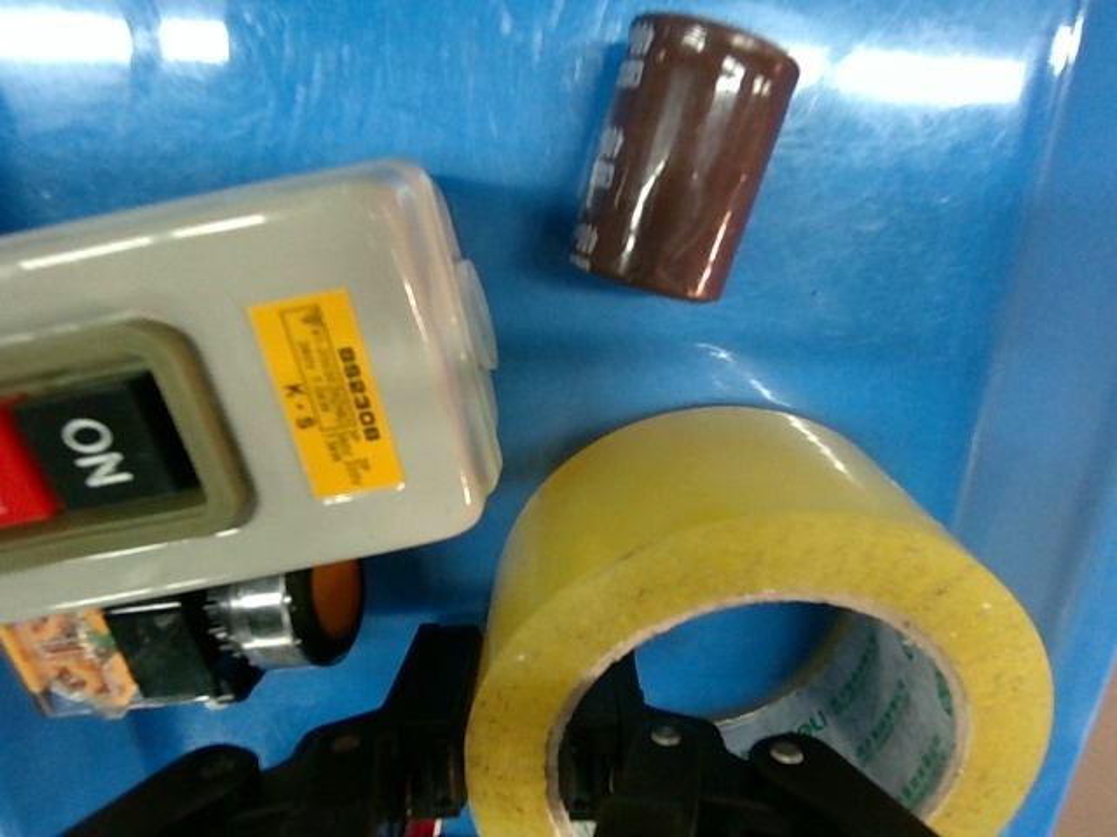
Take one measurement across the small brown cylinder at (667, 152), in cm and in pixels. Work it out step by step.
Actual span ≈ 2.9 cm
Opposite edges: (602, 134), (761, 179)
Span in the image = √((761 − 602)² + (179 − 134)²) = 165 px
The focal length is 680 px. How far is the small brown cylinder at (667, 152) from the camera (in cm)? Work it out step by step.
Depth = focal length × actual span / span in the image = 680 × 2.9 / 165 = 12.0 cm
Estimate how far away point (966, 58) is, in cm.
12.9
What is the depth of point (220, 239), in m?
0.089
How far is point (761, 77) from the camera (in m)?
0.108
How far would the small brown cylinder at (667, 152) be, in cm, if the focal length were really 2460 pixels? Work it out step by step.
Depth = focal length × actual span / span in the image = 2460 × 2.9 / 165 = 43.2 cm
